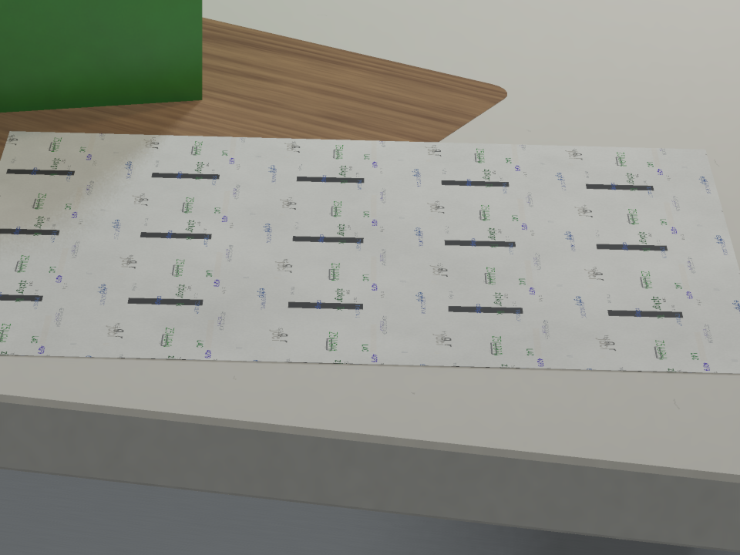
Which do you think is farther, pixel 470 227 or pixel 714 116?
pixel 714 116

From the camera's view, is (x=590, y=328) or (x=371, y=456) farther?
(x=590, y=328)

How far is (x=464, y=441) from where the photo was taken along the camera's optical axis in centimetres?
93.4

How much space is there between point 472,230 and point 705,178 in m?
0.115

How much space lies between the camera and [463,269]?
3.472ft

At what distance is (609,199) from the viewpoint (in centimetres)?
112.3

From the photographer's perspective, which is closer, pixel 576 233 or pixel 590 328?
pixel 590 328

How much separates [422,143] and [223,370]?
22.7cm

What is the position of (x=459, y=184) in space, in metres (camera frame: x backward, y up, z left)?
(-1.133, 0.038, -0.037)

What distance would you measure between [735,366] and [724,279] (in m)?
0.074

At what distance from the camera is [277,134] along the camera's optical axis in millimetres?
1178

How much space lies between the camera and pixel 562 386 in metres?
0.973

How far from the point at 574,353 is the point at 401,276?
88mm

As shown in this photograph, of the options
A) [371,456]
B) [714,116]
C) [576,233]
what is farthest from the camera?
[714,116]

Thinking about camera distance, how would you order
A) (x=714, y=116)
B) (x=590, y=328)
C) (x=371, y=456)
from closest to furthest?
(x=371, y=456)
(x=590, y=328)
(x=714, y=116)

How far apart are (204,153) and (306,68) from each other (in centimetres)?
11.2

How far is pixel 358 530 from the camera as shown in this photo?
8.438ft

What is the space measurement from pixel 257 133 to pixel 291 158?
0.031 m

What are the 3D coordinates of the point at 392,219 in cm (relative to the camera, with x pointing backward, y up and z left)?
(-109.9, 2.3, -0.9)

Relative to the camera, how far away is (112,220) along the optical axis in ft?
3.580

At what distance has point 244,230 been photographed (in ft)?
3.561

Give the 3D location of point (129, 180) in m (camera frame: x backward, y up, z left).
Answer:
(-1.127, 0.040, 0.098)

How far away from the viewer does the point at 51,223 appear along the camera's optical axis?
3.566 feet
